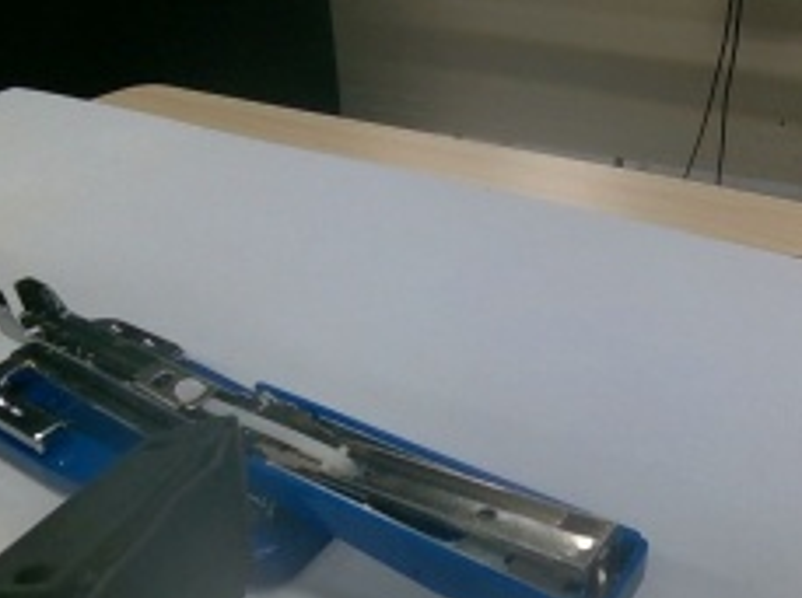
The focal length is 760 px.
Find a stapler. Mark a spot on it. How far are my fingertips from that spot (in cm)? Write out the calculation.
Where the fingertips would meet: pixel (563, 445), depth ≈ 11.2 cm
Stapler: pixel (341, 491), depth ≈ 17.3 cm
Forward = object depth - fingertip depth = 17.3 - 11.2 = 6.1 cm
Right of the fingertips ≈ -4.5 cm
Down from the fingertips ≈ 1.4 cm
Distance = sqrt(forward^2 + right^2 + down^2) = sqrt(6.1^2 + (-4.5)^2 + 1.4^2) = 7.7 cm
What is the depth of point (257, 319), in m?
0.289
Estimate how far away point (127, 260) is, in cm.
32.9
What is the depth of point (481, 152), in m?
0.472
